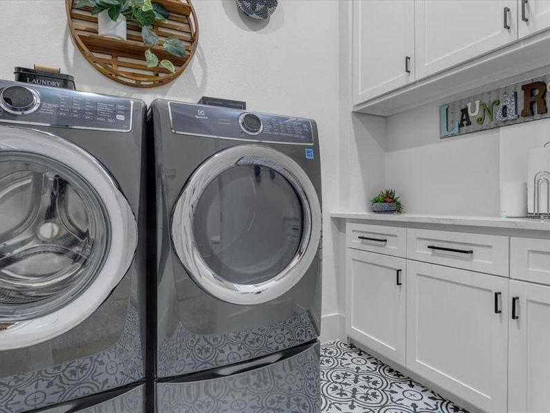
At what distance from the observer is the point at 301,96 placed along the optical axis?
2206 millimetres

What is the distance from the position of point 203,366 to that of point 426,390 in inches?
46.7

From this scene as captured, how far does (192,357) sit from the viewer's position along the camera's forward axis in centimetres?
107

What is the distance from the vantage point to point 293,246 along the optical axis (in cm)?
126

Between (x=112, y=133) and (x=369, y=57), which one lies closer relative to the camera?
(x=112, y=133)

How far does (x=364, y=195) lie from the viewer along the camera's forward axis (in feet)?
7.58

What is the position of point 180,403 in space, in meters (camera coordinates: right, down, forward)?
(-0.30, 0.62, 1.05)

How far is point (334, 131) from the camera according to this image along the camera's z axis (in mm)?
2323

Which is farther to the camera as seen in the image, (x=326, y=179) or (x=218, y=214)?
(x=326, y=179)

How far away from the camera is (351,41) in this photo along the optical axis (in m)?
2.24

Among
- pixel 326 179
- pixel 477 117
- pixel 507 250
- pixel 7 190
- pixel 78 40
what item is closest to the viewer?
pixel 7 190

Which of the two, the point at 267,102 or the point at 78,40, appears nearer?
the point at 78,40

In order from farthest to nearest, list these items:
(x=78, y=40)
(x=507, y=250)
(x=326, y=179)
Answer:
(x=326, y=179)
(x=78, y=40)
(x=507, y=250)

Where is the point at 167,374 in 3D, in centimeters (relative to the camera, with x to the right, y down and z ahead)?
(-34, 52, 104)

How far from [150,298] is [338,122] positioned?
1.77 metres

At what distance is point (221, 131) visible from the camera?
1108mm

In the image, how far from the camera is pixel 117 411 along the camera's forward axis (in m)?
0.96

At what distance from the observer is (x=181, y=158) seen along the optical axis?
103 cm

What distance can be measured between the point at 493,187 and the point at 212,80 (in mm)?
1675

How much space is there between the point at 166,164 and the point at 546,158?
1512 millimetres

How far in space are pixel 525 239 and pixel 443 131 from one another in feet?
3.25

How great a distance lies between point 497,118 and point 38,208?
2.09m

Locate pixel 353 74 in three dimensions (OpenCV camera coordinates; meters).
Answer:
(0.51, -0.87, 2.22)
